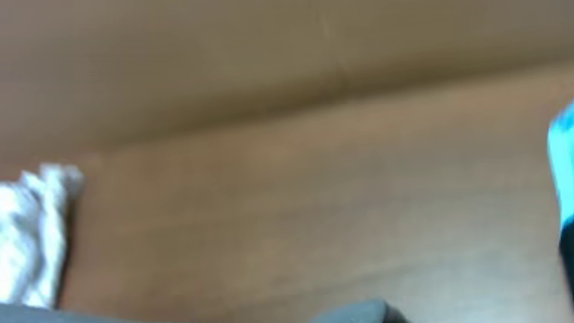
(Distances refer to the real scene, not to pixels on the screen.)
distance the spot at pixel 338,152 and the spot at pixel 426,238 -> Somewhere around 18.4 centimetres.
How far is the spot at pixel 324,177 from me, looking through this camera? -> Depth: 67.8 centimetres.
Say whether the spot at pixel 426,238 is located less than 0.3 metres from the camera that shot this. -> No.
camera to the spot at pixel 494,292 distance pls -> 51.8 centimetres or so.
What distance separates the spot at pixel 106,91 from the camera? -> Close to 73.2 centimetres.
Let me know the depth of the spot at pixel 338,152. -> The camera is 69.1 centimetres from the spot at pixel 338,152.
